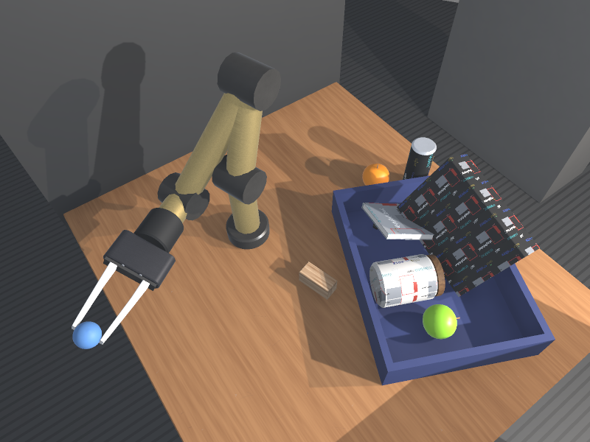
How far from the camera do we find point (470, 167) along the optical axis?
87.8 cm

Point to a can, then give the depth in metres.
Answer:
[420, 158], 1.012 metres

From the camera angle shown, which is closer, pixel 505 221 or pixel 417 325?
pixel 505 221

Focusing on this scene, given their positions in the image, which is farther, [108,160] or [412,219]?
[108,160]

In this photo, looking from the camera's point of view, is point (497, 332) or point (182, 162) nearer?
point (497, 332)

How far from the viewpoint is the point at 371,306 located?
858mm

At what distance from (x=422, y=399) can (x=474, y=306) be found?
219mm

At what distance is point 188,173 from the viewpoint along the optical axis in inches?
35.05

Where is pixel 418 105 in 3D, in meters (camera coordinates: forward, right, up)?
(2.420, 0.634, 0.592)

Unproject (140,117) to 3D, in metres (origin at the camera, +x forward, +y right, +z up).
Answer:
(1.036, -0.340, 0.228)

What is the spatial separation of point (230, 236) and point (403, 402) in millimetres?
470

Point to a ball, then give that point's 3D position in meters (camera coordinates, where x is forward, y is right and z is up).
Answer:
(87, 335), at (0.730, -0.321, -0.178)

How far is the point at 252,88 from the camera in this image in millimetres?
733

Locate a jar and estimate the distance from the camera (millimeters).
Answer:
[406,280], 874 millimeters

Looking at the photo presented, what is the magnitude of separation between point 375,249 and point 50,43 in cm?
72.9

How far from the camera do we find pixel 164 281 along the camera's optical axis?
98.0 cm

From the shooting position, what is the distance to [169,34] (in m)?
0.946

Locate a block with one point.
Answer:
(318,280)

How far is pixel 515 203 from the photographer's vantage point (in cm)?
203.9

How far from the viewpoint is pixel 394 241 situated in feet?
3.363

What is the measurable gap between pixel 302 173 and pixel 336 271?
28.3cm
